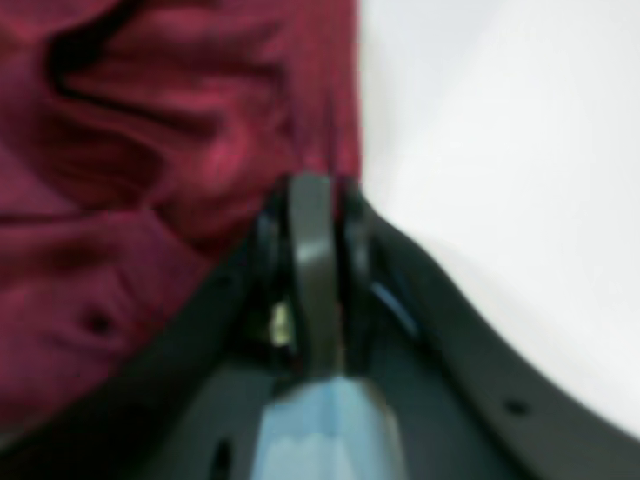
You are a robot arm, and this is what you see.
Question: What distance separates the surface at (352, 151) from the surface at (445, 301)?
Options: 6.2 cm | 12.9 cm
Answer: 6.2 cm

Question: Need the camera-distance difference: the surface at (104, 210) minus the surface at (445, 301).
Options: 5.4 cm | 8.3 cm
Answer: 5.4 cm

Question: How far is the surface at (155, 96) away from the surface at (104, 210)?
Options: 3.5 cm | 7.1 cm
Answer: 3.5 cm

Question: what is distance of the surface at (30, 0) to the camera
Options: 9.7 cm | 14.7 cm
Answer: 14.7 cm

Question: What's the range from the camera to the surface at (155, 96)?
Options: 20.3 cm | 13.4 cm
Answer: 13.4 cm

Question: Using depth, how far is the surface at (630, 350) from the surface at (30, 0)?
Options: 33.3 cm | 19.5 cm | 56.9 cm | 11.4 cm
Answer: 19.5 cm

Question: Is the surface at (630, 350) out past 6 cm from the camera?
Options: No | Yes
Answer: Yes

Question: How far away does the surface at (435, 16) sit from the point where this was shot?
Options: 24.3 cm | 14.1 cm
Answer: 14.1 cm

